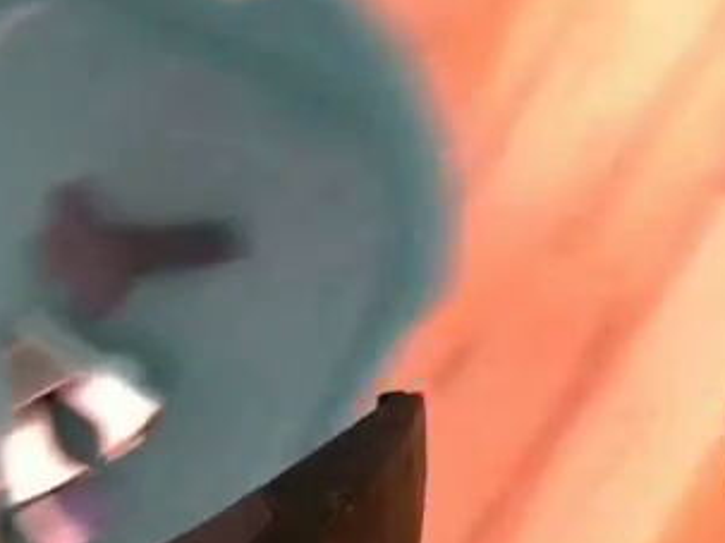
| pixel (577,56) z distance from camera | 24.2 centimeters. |
| pixel (293,58) distance to camera | 25.2 centimeters. |
| pixel (410,242) depth from viewpoint | 24.9 centimeters. |
| pixel (429,25) → pixel (410,242) length | 6.9 centimeters. |
| Euclidean pixel (656,156)–pixel (671,458) | 10.0 centimeters. |
| measured depth of pixel (656,156) | 24.0 centimeters. |
